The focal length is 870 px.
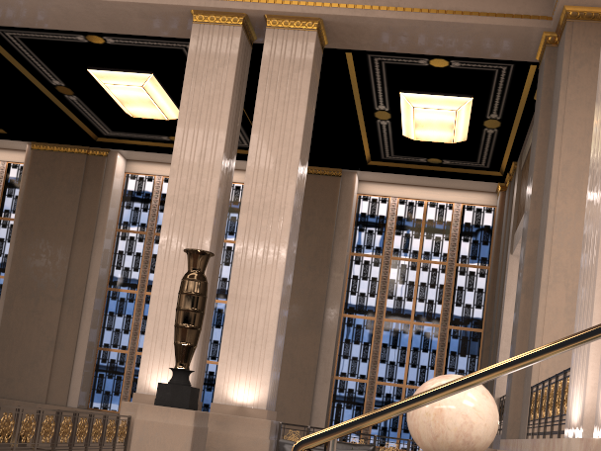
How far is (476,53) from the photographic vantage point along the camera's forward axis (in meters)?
12.4

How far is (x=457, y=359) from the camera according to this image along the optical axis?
1792cm

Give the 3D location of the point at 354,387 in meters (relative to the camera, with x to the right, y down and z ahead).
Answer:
(1.13, 3.39, 18.07)

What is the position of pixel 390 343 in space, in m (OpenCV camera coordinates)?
(1.91, 2.49, 18.18)

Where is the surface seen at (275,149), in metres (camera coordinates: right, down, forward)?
(-0.33, -0.99, 11.72)

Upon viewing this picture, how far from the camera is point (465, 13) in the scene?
11622mm

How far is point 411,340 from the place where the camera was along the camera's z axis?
59.5ft

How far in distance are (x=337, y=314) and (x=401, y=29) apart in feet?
24.3

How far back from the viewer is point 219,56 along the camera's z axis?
1215 centimetres

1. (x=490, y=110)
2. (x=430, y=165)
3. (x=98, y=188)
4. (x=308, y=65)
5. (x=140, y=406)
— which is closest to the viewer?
(x=140, y=406)

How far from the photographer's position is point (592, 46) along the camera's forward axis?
10720 millimetres

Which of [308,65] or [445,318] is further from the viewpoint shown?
[445,318]

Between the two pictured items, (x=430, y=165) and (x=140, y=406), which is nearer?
(x=140, y=406)

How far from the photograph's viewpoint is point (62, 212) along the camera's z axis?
1920 cm

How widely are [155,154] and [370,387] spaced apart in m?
6.87

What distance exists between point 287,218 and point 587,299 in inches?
243

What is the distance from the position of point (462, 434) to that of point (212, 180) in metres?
7.72

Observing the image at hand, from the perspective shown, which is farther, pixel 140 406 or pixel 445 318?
pixel 445 318

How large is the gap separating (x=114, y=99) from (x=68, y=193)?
11.7 feet

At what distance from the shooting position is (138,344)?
18.9 m

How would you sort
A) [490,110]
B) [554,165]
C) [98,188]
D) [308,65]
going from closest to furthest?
[554,165]
[308,65]
[490,110]
[98,188]

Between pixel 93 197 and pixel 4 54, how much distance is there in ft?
15.3

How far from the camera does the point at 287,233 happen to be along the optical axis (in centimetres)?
1142
